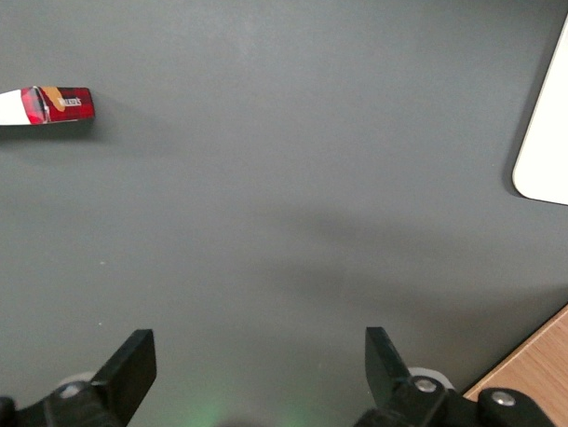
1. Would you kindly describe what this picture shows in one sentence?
A black two-fingered gripper is seen above a grey surface with a small red and white package, a white object with a rounded corner and a wood-grain item at the edges.
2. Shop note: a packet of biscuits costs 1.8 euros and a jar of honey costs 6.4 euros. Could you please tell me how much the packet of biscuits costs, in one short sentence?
The packet of biscuits costs 1.8 euros.
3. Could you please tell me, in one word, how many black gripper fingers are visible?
Two
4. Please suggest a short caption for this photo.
Robot gripper over a grey surface
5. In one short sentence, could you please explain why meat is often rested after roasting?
Resting helps the meat hold on to its juices when it is cut.
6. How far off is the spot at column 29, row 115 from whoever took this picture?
About 16.2 inches from the camera.
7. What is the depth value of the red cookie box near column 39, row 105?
Looks like 16.2 inches.
